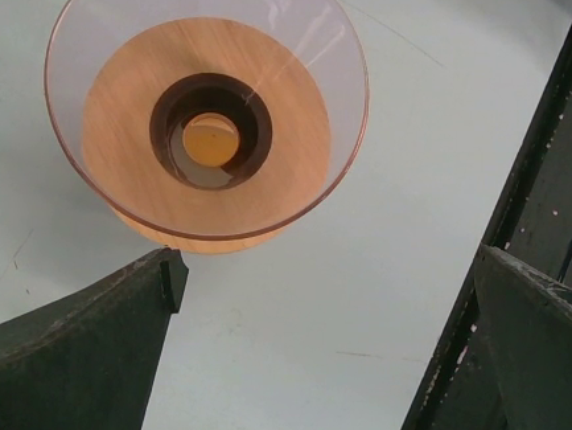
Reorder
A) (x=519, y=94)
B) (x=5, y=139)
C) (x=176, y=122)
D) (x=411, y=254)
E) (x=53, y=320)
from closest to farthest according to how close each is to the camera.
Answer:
(x=53, y=320)
(x=176, y=122)
(x=5, y=139)
(x=411, y=254)
(x=519, y=94)

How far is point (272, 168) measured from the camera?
26.2 centimetres

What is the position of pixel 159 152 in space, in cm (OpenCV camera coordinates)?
(-6.1, -3.0, 25.7)

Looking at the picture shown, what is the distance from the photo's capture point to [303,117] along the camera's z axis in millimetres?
267

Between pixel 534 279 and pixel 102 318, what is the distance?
0.09 metres

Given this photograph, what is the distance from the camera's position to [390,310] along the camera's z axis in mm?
410

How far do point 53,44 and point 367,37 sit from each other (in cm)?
30.6

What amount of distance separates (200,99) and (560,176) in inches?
13.56

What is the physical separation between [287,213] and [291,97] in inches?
2.42

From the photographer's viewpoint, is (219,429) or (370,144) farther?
(370,144)

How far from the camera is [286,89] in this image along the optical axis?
0.879ft

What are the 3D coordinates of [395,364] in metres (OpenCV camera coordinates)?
(0.087, 0.118, 0.406)

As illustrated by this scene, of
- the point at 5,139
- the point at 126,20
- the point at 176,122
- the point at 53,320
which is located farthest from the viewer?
the point at 5,139

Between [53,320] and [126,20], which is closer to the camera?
[53,320]

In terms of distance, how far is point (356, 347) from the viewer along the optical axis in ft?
1.32

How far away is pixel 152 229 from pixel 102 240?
0.15m

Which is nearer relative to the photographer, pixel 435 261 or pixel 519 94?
pixel 435 261

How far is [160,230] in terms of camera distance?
0.796 ft

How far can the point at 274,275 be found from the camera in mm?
397

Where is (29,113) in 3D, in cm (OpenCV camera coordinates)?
(-18.2, -7.3, 38.0)

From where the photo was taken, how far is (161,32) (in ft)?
0.85

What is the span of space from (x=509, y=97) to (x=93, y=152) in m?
0.36

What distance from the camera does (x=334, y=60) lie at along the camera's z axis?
0.23m
